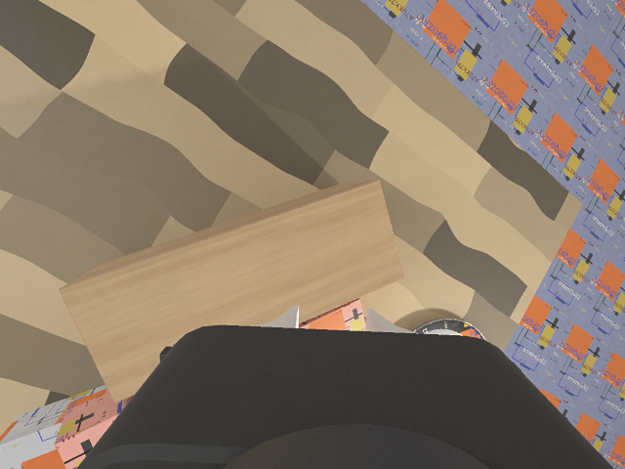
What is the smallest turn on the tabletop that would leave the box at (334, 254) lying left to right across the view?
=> 18°.
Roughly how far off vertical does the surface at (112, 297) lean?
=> 90°.
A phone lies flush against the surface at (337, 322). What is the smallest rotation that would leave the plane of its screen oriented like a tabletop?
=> 12°.
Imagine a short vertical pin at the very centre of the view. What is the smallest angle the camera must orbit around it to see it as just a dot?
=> 18°.
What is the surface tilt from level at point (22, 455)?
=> 0°.
